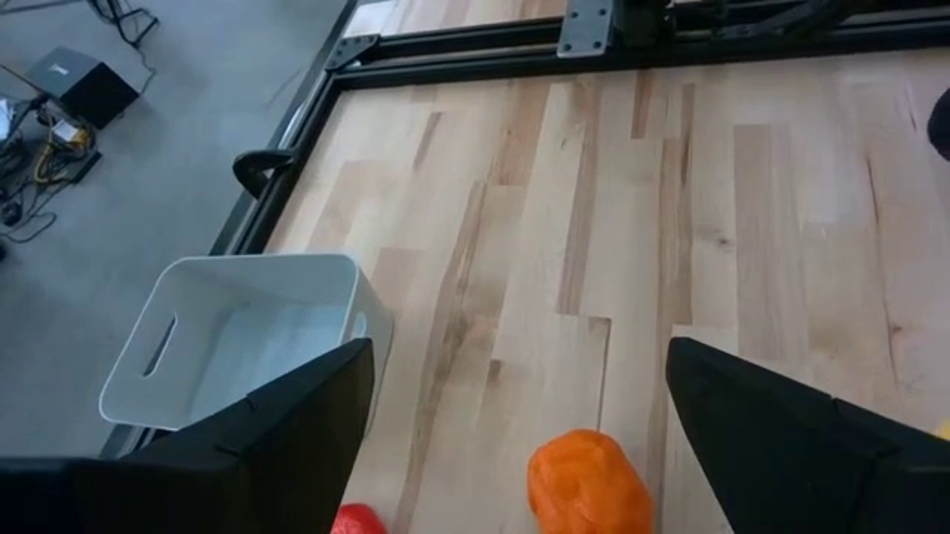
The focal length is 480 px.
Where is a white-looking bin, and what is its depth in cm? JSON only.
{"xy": [245, 313], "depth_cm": 46.3}
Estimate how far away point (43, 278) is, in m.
2.08
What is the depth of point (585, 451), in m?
0.27
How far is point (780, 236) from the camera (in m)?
0.36
